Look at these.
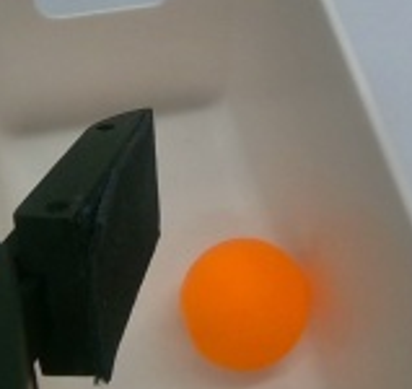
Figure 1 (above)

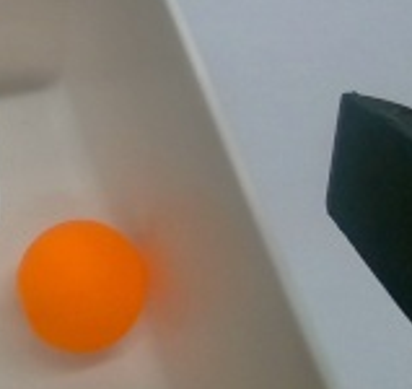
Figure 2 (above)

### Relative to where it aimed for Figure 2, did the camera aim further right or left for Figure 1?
left

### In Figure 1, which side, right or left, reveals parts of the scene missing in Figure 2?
left

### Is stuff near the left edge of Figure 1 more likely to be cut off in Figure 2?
yes

